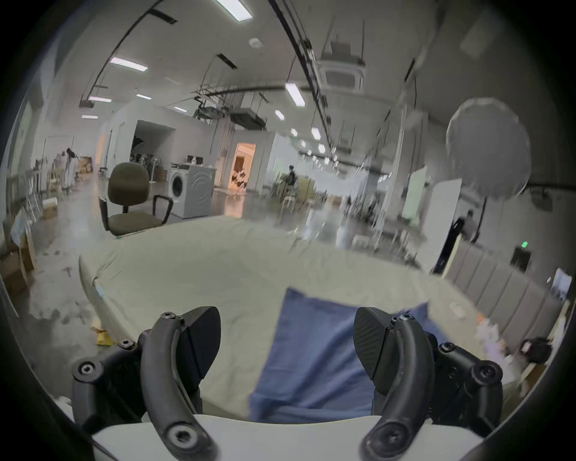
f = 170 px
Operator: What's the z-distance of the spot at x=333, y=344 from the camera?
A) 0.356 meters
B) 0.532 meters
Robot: A
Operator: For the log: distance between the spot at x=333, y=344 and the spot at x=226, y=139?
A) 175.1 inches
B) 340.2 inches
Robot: B
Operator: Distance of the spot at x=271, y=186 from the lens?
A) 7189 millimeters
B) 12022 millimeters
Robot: A
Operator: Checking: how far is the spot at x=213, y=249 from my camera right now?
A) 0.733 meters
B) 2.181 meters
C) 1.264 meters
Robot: A
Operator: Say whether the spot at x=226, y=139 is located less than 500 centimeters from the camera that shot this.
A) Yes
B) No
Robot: B
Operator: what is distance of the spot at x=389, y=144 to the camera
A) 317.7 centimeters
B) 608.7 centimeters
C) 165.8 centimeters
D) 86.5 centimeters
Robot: B
